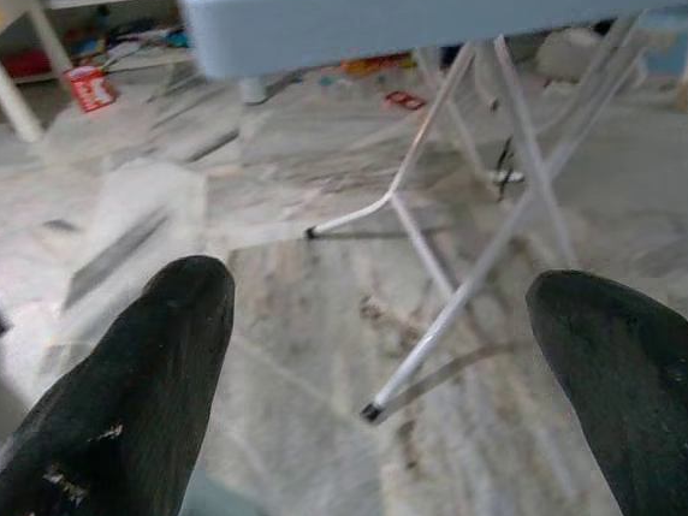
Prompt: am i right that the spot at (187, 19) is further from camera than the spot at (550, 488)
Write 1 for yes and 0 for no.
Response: 0

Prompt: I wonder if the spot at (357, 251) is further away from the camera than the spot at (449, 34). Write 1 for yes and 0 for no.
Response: 1

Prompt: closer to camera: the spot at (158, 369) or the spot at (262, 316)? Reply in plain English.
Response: Of the spot at (158, 369) and the spot at (262, 316), the camera is closer to the spot at (158, 369).

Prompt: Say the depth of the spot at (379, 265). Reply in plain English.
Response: The camera's distance to the spot at (379, 265) comes out to 1.130 m.

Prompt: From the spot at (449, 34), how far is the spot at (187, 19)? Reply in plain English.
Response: The real-world distance between the spot at (449, 34) and the spot at (187, 19) is approximately 0.139 m.

